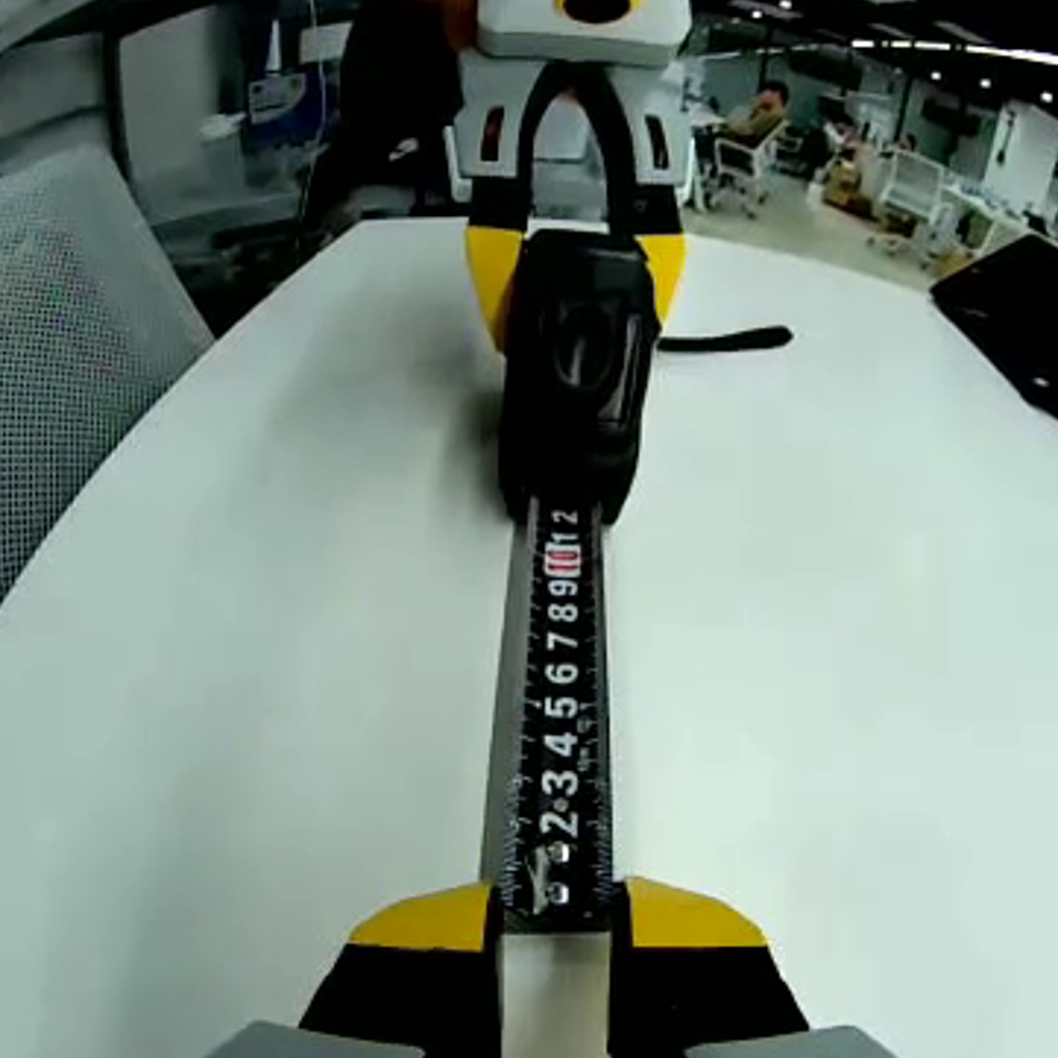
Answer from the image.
For a 0.01 meters opening, is the tape measure near (555, 842) narrow enough? Reply YES or NO.
NO
What's the distance to the tape measure near (555, 842) from the camera position in metres?
0.123 meters
